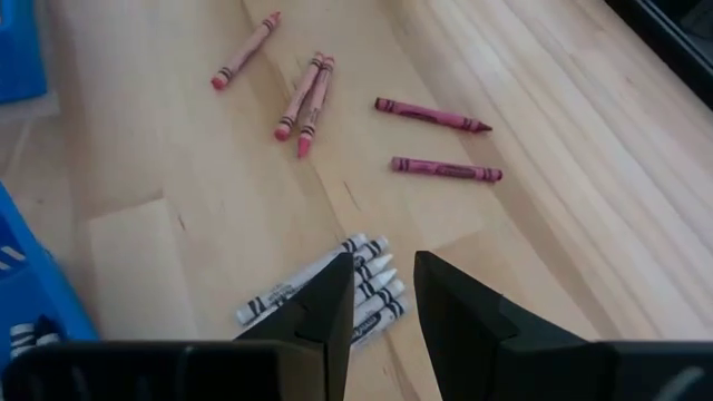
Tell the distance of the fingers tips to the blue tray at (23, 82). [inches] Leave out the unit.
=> 9.6
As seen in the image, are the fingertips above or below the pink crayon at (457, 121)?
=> below
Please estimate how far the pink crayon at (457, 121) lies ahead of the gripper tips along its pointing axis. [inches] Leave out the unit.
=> 7.1
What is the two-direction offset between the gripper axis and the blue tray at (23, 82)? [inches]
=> 8.0 left, 1.9 up
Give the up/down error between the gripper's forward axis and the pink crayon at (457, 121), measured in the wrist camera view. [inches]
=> 0.7 up
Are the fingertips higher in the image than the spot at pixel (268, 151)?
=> no
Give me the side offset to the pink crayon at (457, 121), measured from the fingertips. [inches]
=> 2.6 right
